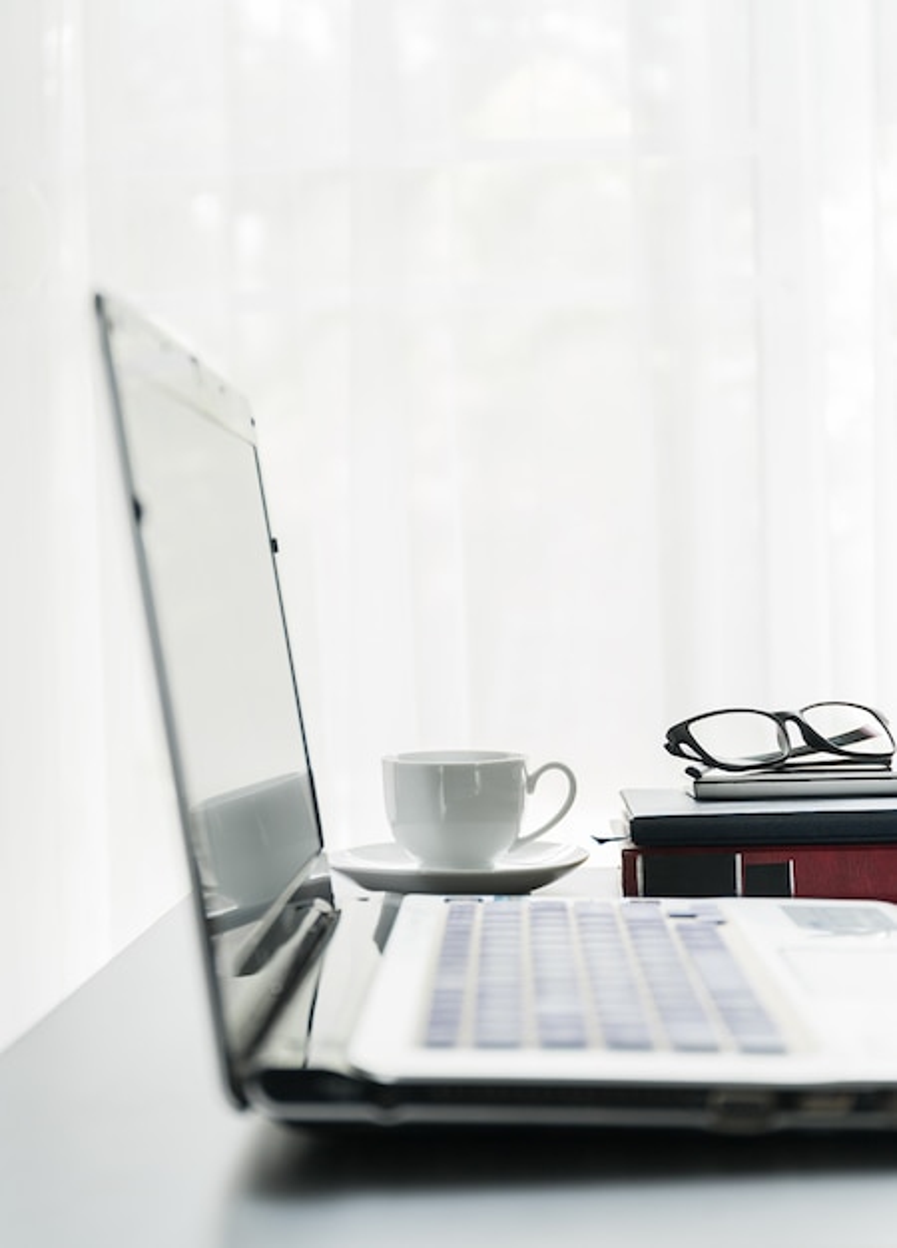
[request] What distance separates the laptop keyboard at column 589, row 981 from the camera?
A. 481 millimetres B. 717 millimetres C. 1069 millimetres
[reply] B
